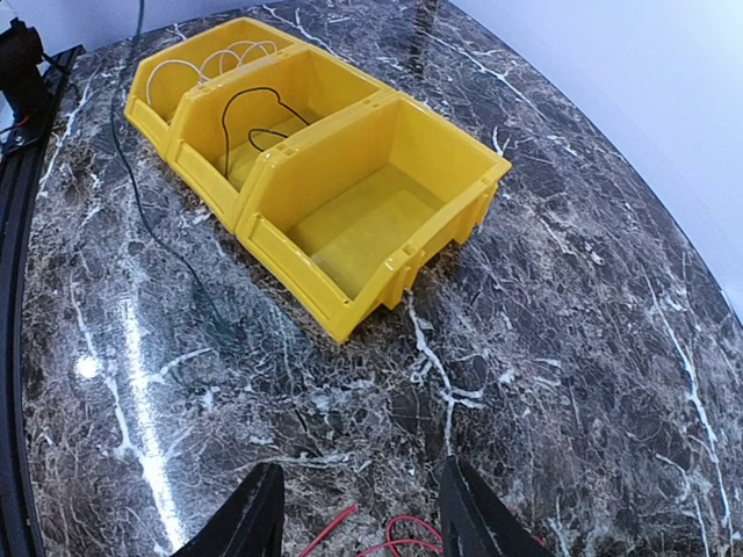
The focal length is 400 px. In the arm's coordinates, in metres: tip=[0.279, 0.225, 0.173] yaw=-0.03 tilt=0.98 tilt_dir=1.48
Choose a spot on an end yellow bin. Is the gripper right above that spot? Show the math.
End yellow bin: pixel (356, 200)
Where the gripper would land: (338, 488)
Gap right in the image ≈ 0.011 m
Gap up in the image ≈ 0.234 m
Image right, in the arm's axes = (cos(yaw), sin(yaw)) = (cos(-0.03), sin(-0.03)) = (1.000, -0.030)
Image up, in the arm's axes = (-sin(yaw), cos(yaw)) = (0.030, 1.000)
Move = gap right × image right + gap up × image up = 0.011 × (1.000, -0.030) + 0.234 × (0.030, 1.000) = (0.018, 0.234) m
New position = tip + move = (0.279, 0.225) + (0.018, 0.234) = (0.297, 0.459) m
Length of the move = √(0.018² + 0.234²) = 0.235 m
Lined up (within 0.02 m)? 0.235 ≥ 0.02, so no
